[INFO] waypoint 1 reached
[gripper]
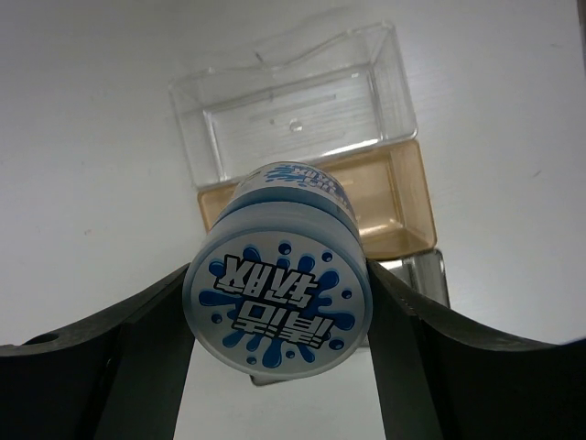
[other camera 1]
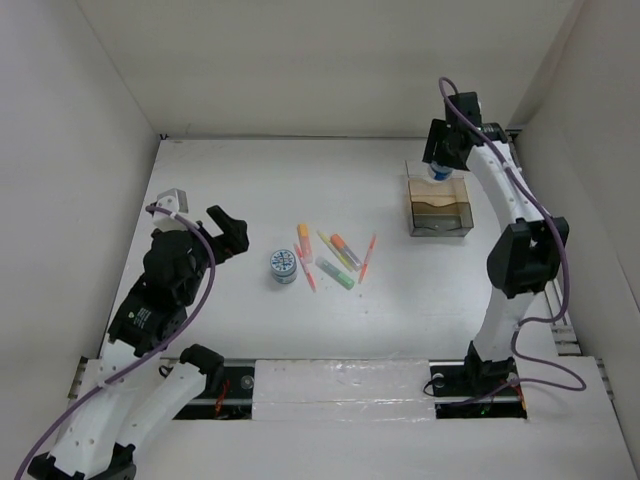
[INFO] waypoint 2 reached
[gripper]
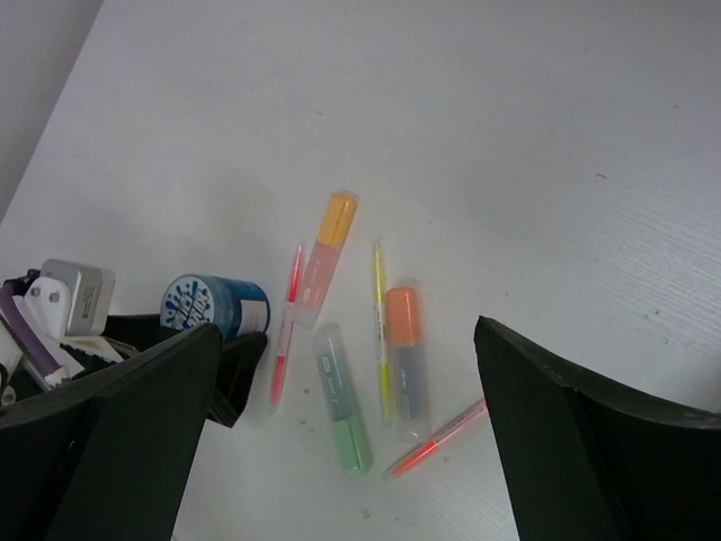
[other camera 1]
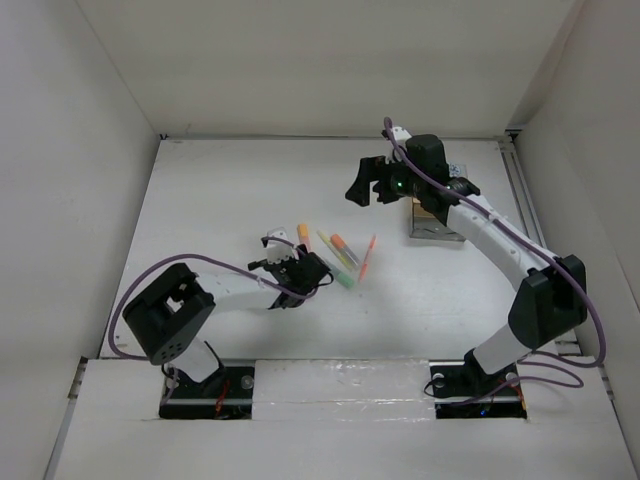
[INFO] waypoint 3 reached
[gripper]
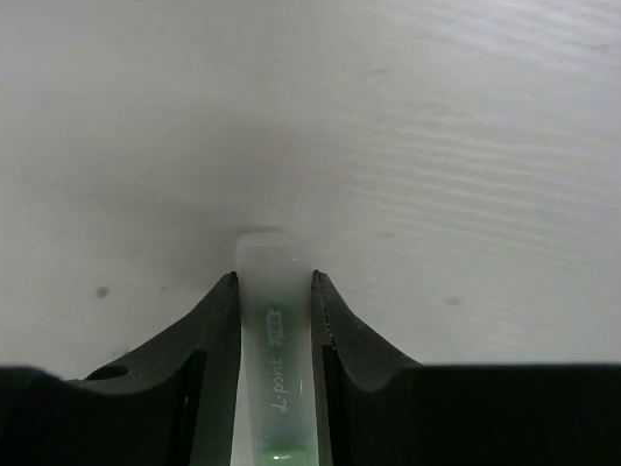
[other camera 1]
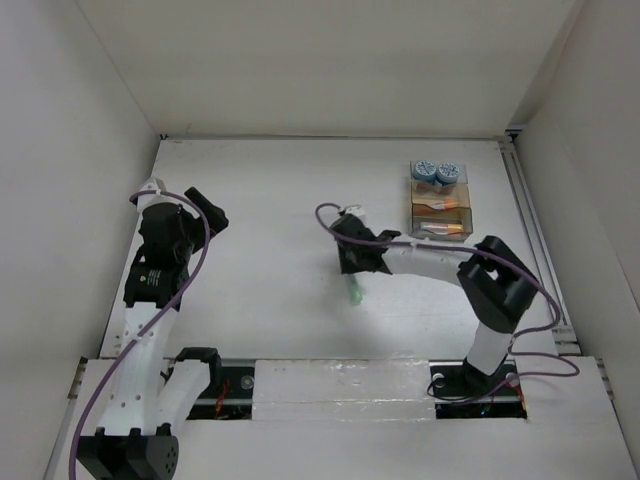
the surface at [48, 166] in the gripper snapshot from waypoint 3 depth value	154 millimetres
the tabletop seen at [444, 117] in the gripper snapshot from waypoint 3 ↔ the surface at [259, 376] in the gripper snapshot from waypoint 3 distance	104 millimetres
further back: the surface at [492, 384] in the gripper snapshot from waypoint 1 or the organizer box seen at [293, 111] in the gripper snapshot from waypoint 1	The organizer box seen at [293, 111] in the gripper snapshot from waypoint 1
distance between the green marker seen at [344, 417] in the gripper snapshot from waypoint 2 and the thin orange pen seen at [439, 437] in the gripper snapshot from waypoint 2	77 millimetres
